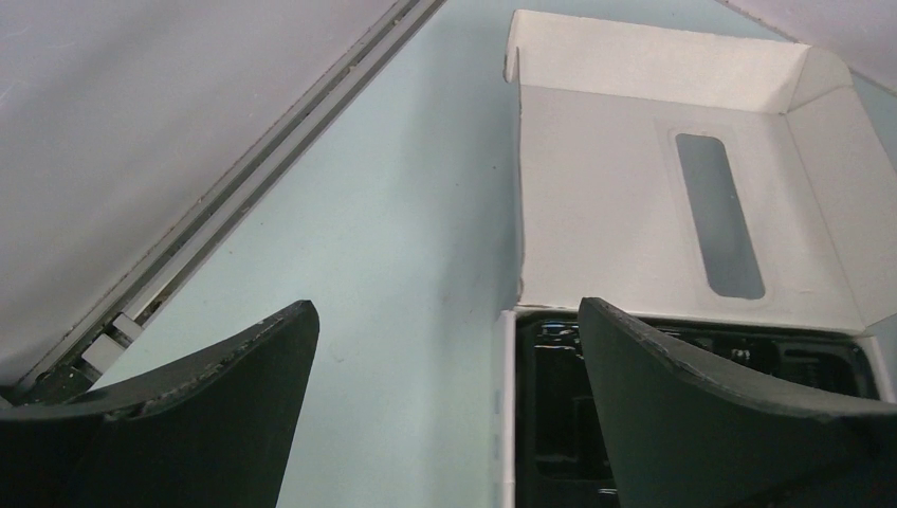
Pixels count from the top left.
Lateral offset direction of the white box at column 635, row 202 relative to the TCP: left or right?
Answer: Right
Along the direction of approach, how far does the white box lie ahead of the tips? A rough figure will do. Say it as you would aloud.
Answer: One hundred seventy-seven millimetres
